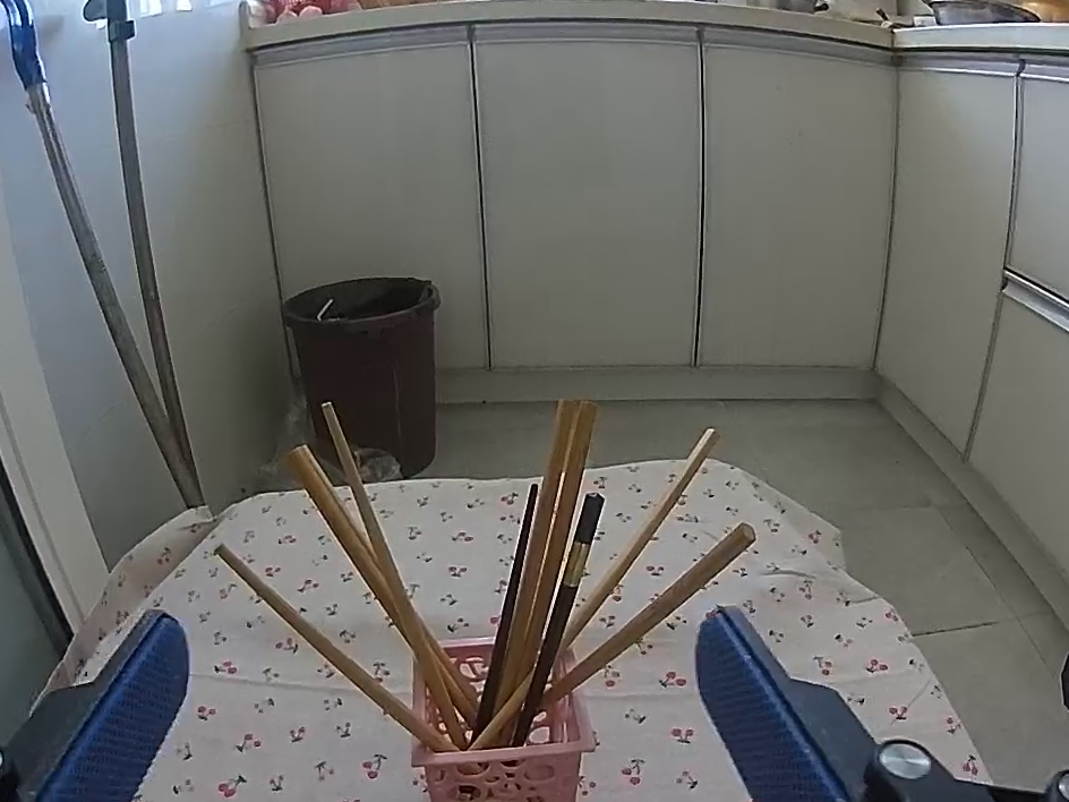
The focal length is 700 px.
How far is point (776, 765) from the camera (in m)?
0.08
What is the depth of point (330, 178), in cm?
120.6
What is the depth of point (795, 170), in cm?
110.3
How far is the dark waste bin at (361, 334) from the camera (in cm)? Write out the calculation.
Actual size ≈ 21.6 cm
Opposite edges: (300, 374), (433, 377)
Size in the image = √((433 − 300)² + (377 − 374)²) = 133 px
Depth = focal length × actual size / size in the image = 700 × 21.6 / 133 = 113.7 cm
